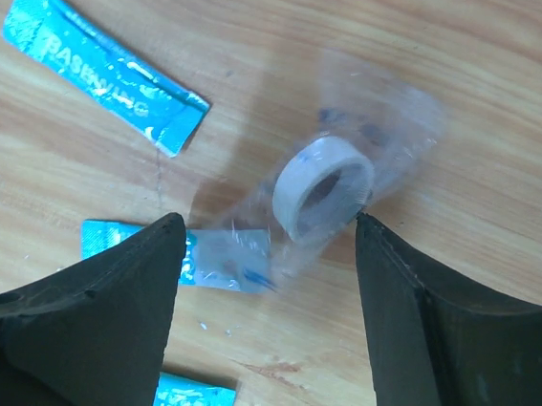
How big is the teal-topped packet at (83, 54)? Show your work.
Real size ≈ 7.6 cm
Endpoints: (12, 3), (192, 133)
Size in the image = √((192 − 12)² + (133 − 3)²) = 222 px
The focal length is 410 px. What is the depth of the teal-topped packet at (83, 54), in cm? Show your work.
Distance = focal length × real size / size in the image = 410 × 7.6 / 222 = 14.0 cm
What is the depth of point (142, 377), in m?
0.107
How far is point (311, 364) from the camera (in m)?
0.171
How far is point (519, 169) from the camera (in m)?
0.144
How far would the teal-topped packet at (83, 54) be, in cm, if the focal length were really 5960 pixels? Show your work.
Distance = focal length × real size / size in the image = 5960 × 7.6 / 222 = 204.0 cm
